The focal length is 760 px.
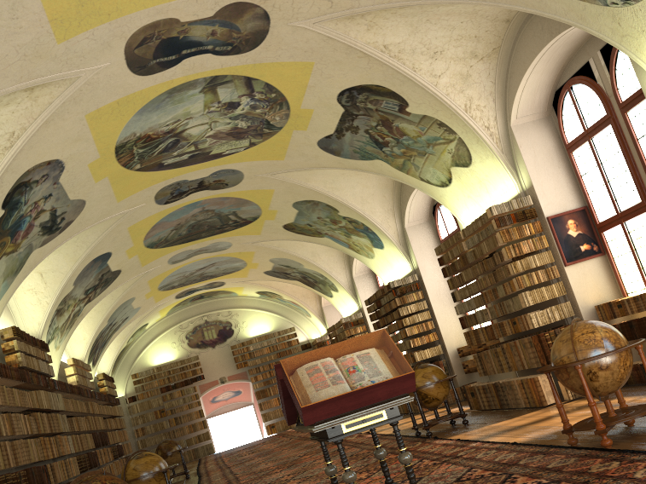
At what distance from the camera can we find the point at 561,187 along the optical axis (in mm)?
14750

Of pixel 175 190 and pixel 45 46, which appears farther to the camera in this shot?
pixel 175 190

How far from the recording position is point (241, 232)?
85.1 feet

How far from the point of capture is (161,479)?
13936 millimetres

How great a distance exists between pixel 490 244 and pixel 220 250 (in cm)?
1516

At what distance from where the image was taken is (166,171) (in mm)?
17902

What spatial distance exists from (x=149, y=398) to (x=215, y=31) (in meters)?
28.2

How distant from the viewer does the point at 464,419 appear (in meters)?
15.0

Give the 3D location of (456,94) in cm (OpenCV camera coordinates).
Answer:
(253, -280, 1448)

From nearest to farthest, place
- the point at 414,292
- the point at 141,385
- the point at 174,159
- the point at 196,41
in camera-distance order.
the point at 196,41 → the point at 174,159 → the point at 414,292 → the point at 141,385

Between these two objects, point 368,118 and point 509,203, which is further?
point 368,118

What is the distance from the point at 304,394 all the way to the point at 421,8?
24.1 ft

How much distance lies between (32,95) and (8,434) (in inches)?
241

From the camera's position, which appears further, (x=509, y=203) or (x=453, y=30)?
(x=509, y=203)

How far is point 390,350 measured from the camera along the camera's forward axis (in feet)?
26.9

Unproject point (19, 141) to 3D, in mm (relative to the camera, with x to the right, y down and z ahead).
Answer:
(-4948, -1647, 12198)

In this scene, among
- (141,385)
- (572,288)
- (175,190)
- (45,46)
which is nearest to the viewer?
(45,46)

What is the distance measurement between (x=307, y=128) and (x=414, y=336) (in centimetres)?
955

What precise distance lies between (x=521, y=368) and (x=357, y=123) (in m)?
6.18

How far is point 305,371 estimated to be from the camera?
8059mm

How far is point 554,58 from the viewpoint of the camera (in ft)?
45.0

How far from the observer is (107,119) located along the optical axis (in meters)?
13.7

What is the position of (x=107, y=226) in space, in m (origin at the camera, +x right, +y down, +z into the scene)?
(-5.59, -0.41, 19.41)
